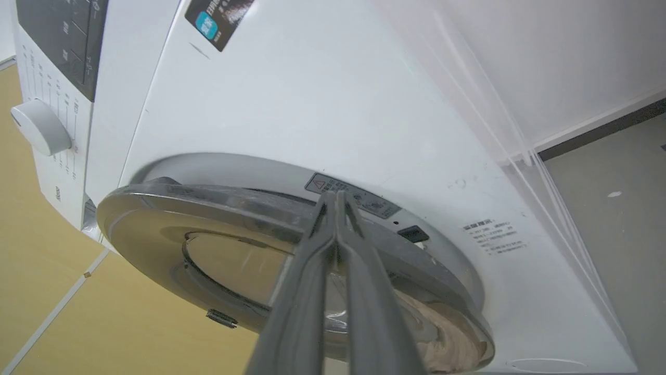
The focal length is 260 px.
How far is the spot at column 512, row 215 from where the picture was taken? 16.8 centimeters
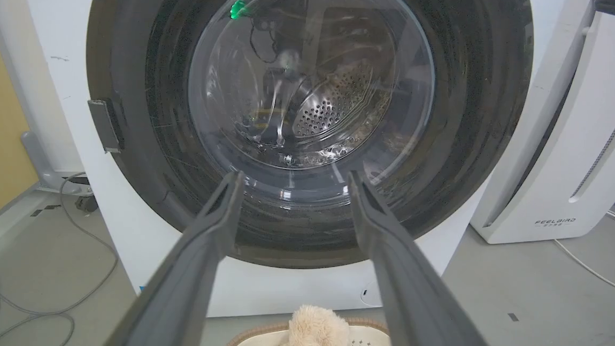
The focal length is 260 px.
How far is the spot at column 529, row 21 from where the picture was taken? 24.6 centimeters
